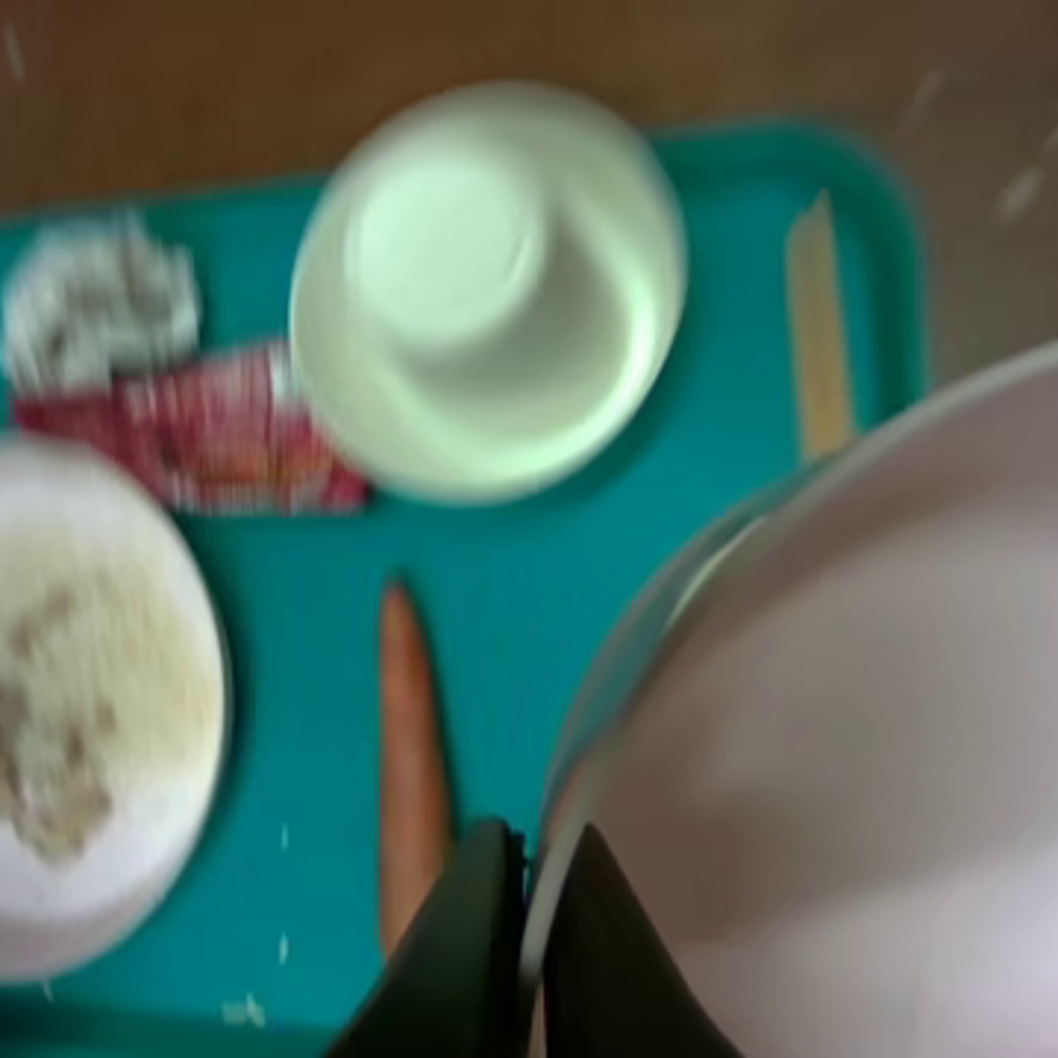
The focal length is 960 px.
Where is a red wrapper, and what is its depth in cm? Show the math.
Pixel: (201, 424)
Endpoints: (189, 365), (189, 509)
Apparent span = 509 - 365 = 144 px
True span: about 5.1 cm
Depth = focal length * true span / apparent span = 960 * 5.1 / 144 = 34.0 cm
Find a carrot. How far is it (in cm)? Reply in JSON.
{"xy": [415, 809], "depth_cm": 29.5}
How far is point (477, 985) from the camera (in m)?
0.063
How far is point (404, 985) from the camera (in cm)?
6.3
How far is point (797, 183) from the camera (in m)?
0.302
